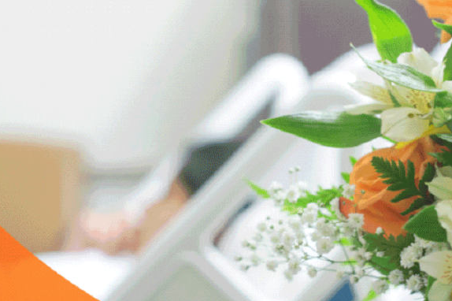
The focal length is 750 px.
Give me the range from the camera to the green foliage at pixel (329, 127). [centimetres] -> Depth: 51.5 centimetres.
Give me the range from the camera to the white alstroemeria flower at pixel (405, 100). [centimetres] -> Depth: 49.4 centimetres.
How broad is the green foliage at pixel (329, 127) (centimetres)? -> Maybe 2.3 centimetres.
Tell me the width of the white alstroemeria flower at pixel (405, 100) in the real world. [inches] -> Close to 2.5 inches.
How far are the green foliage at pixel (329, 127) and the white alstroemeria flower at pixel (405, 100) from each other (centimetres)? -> It's about 5.7 centimetres.
